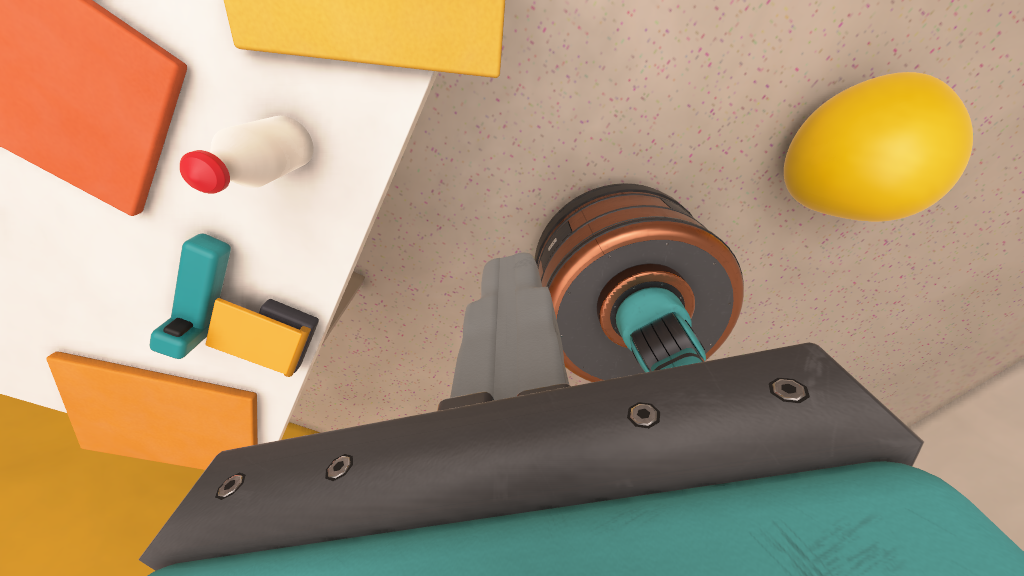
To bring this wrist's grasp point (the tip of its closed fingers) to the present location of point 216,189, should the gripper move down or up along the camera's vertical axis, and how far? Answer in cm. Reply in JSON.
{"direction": "up", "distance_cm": 9.6}

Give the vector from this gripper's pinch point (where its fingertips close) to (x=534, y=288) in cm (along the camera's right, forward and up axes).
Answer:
(0.7, -3.2, -0.5)

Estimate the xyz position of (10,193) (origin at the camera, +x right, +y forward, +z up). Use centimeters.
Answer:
(-74.6, 55.9, 14.1)

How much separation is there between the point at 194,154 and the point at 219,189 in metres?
0.036

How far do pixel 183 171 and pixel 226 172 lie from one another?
0.034 meters

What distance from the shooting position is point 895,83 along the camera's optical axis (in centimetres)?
99.4

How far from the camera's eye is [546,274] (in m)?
1.153

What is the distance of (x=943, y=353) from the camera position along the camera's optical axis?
1.769m

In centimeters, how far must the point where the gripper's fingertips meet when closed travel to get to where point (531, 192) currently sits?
125.2

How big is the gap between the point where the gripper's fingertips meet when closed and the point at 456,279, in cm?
140.4

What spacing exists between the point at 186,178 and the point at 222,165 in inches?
1.33

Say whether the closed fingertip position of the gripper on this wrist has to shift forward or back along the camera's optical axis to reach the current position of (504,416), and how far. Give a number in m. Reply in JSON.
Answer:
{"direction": "back", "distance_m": 0.089}

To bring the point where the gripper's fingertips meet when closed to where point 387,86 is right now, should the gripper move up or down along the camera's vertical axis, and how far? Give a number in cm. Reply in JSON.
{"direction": "up", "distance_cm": 25.9}

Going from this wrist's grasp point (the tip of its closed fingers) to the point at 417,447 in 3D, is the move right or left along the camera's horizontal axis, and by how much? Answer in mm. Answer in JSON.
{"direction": "left", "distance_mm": 16}

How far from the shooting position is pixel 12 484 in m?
1.317

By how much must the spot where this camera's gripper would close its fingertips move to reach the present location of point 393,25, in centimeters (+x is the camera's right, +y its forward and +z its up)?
(-13.9, 28.7, 30.3)

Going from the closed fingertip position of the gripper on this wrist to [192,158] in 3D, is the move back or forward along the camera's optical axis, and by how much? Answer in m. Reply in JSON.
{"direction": "forward", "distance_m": 0.212}

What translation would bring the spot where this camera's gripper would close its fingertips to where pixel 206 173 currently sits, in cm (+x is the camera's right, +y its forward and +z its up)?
(-30.1, 21.6, 10.8)

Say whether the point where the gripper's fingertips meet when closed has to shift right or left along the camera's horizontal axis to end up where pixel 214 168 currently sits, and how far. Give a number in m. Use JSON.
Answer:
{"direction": "left", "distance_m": 0.295}

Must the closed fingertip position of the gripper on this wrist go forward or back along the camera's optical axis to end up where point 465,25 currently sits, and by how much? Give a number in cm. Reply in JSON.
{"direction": "forward", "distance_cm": 28.8}
